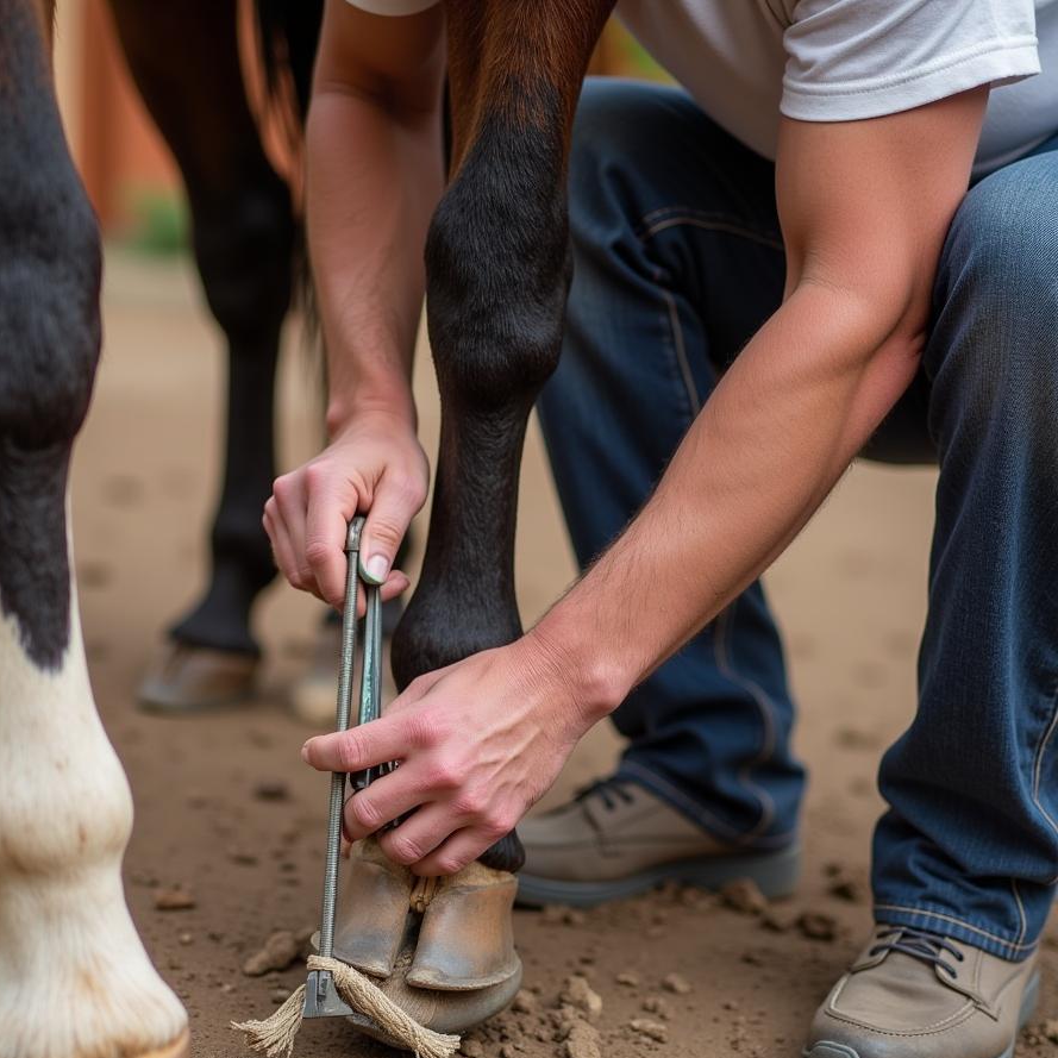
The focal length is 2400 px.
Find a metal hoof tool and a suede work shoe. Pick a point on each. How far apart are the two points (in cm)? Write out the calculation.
Metal hoof tool: at (369, 711), depth ≈ 159.5 cm
Suede work shoe: at (636, 850), depth ≈ 198.2 cm
Offset in the image plane ≈ 24.5 cm
Depth offset = 198.2 - 159.5 = 38.7 cm
Straight-line distance = √(offset in the image plane² + depth offset²) = √(24.5² + 38.7²) = 45.8 cm
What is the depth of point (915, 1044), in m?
1.642
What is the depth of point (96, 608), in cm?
286.1
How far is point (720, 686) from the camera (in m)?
2.001
